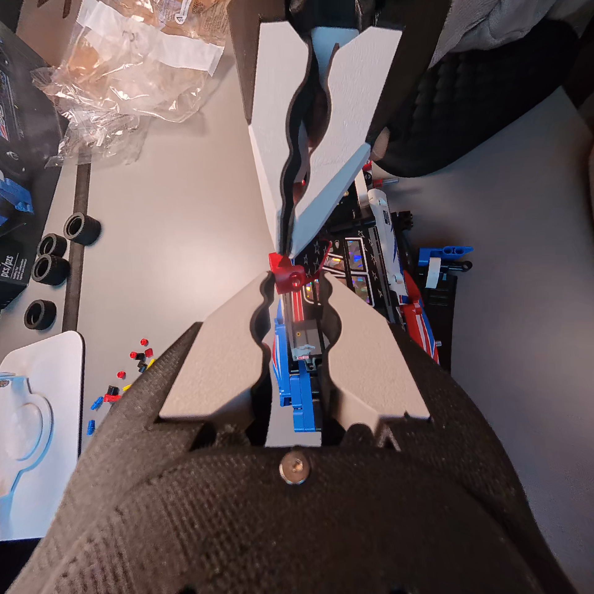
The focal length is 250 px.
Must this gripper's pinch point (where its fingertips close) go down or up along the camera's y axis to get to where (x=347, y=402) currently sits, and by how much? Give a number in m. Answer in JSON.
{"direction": "down", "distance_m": 0.043}

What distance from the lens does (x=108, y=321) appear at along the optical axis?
324 millimetres

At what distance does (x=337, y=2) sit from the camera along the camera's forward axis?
10.7cm

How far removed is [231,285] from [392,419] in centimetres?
24.1

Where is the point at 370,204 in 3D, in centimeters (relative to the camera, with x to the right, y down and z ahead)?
(5.9, -7.6, 20.2)

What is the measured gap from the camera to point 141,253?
333 mm

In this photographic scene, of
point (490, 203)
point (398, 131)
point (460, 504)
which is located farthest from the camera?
point (490, 203)

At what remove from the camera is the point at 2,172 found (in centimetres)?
36.8

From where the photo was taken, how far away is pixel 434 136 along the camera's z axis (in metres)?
0.225

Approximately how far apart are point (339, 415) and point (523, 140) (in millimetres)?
293

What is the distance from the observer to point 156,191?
0.352m

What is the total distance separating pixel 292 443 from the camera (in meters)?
0.221

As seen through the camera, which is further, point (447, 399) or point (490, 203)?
point (490, 203)

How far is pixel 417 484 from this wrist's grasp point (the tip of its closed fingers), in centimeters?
11.8

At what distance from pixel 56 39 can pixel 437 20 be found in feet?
2.572

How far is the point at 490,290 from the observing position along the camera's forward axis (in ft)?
0.661

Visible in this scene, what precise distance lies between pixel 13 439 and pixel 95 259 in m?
0.244

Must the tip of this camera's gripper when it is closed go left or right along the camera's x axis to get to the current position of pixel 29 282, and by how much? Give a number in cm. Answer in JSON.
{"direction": "left", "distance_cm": 42.4}

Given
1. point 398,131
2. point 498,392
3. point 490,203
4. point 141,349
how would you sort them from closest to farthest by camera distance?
point 398,131 → point 498,392 → point 490,203 → point 141,349

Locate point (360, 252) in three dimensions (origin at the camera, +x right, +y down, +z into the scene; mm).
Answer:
(43, -30, 170)

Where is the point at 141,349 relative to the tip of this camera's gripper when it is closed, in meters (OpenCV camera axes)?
(-0.185, 0.077, 0.145)

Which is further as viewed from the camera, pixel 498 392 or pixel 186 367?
pixel 498 392

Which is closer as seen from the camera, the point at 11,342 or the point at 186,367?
the point at 186,367

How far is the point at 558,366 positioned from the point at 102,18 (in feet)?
2.209

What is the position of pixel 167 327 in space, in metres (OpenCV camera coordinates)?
(-0.152, 0.036, 0.293)

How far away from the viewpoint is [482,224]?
0.703 ft

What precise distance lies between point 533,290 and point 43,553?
0.904 ft
